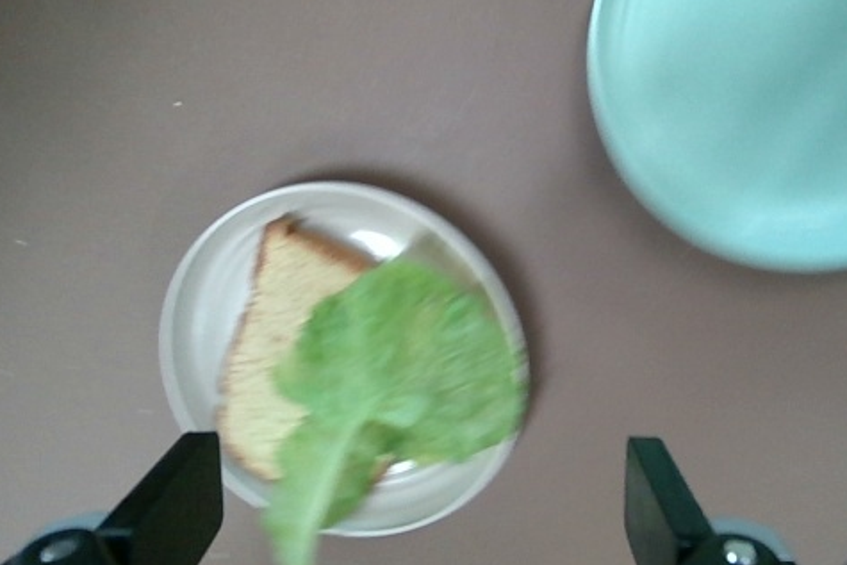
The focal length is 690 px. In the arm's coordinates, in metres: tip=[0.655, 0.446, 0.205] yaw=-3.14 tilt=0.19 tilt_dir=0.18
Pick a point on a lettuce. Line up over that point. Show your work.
Lettuce: pixel (403, 368)
Going straight down, the gripper lands at: (526, 256)
Offset right in the picture ~ -0.055 m
Offset up in the picture ~ -0.048 m
Picture right, in the arm's axes = (cos(yaw), sin(yaw)) = (cos(-3.14), sin(-3.14)) = (-1.000, -0.002)
Picture up, in the arm's axes = (-sin(yaw), cos(yaw)) = (0.002, -1.000)
Move = offset right * picture right + offset up * picture up = -0.055 * (-1.000, -0.002) + (-0.048) * (0.002, -1.000) = (0.055, 0.048) m
Goal = tip + move = (0.655, 0.446) + (0.055, 0.048) = (0.710, 0.494) m
Length of the move = sqrt(0.055**2 + 0.048**2) = 0.073 m
Lined up before the move (within 0.02 m)? 0.073 >= 0.02, so no
